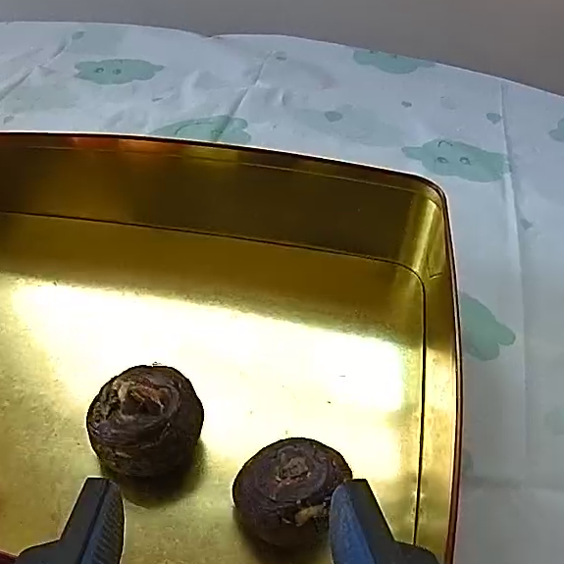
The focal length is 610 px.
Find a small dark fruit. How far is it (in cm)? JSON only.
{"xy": [285, 487], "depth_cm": 17.1}
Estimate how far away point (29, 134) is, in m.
0.26
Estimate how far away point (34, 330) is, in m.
0.24
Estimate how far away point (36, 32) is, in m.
0.46
